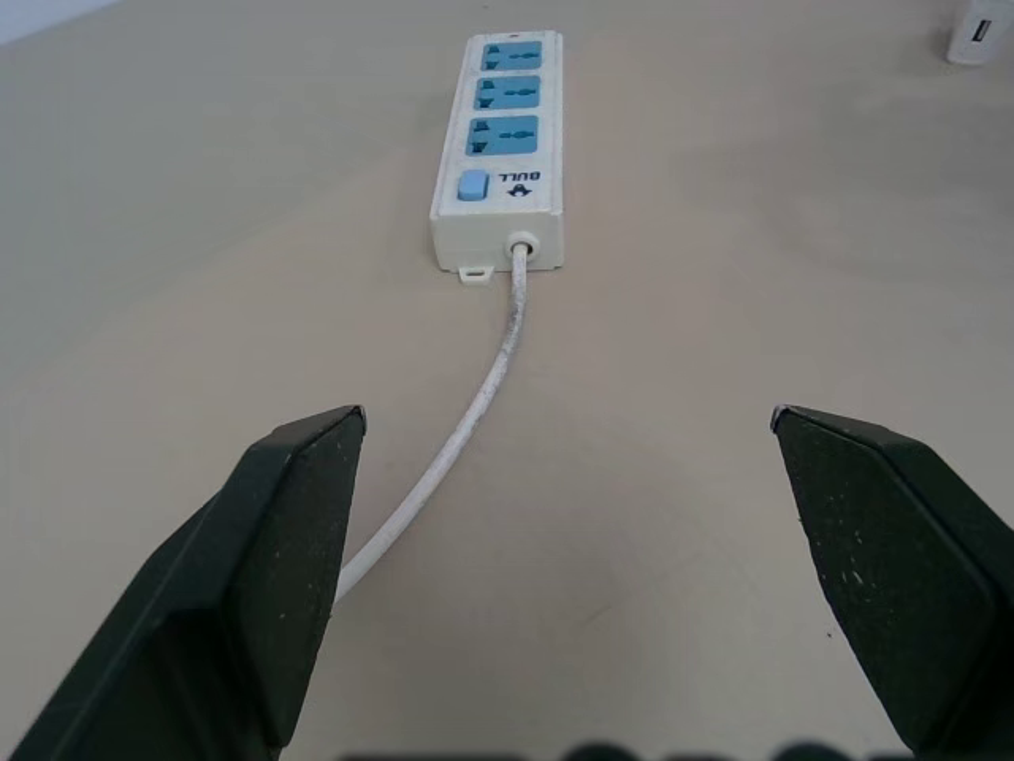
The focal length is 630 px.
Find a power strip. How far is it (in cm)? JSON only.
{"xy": [503, 151], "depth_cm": 26.4}
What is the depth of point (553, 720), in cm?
16.2
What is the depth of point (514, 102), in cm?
28.6
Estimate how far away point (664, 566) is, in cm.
18.5
